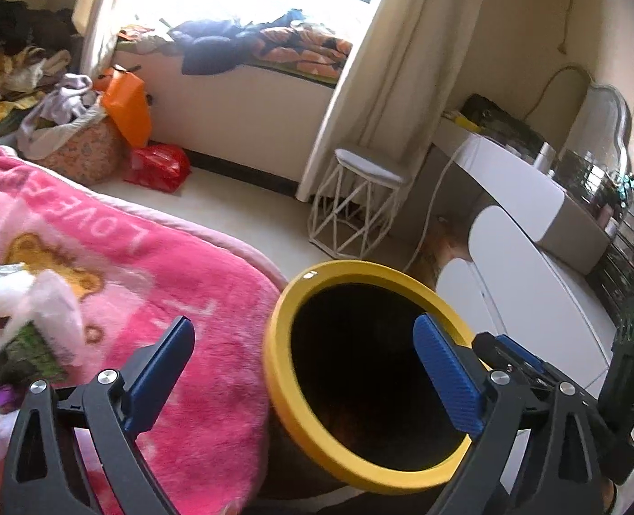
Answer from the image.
(1) At what distance from the camera does the point at (200, 90) appear? Use cm.
Solution: Somewhere near 118.3 cm.
(2) camera distance: the point at (252, 97) less than the point at (364, 275)?
Solution: no
(3) Not the pixel distance, the real one: how far is the point at (200, 90) from the point at (529, 267)? Use cm.
Solution: Looks like 156.5 cm.
(4) Distance of the point at (247, 409) relative to the point at (336, 23)? Use cm.
Solution: They're about 162.4 cm apart.
(5) The point at (529, 267) is it farther from camera than the point at (336, 23)?
Solution: no
